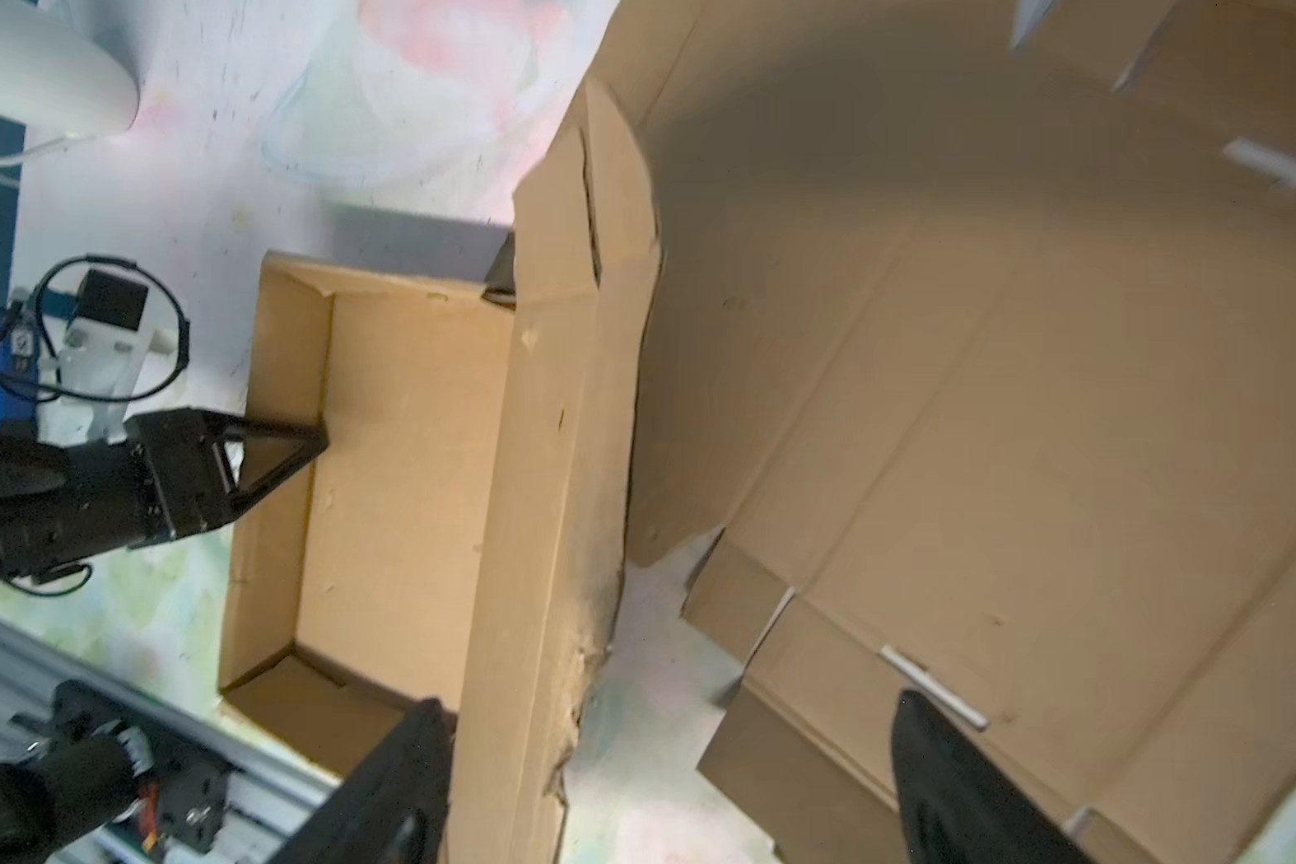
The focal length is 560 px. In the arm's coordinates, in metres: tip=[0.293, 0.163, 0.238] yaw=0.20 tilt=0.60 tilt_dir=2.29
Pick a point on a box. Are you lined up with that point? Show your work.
Box: at (426, 570)
Spot straight below the gripper: (788, 520)
Offset right in the image ≈ -0.240 m
Offset up in the image ≈ -0.041 m
Image right, in the arm's axes = (cos(yaw), sin(yaw)) = (cos(0.20), sin(0.20)) = (0.980, 0.199)
Image up, in the arm's axes = (-sin(yaw), cos(yaw)) = (-0.199, 0.980)
Move = offset right × image right + offset up × image up = -0.240 × (0.980, 0.199) + (-0.041) × (-0.199, 0.980) = (-0.227, -0.088) m
Goal = tip + move = (0.293, 0.163) + (-0.227, -0.088) = (0.066, 0.075) m
Distance to move = √((-0.227)² + (-0.088)²) = 0.243 m
Lined up (within 0.02 m)? 0.243 ≥ 0.02, so no
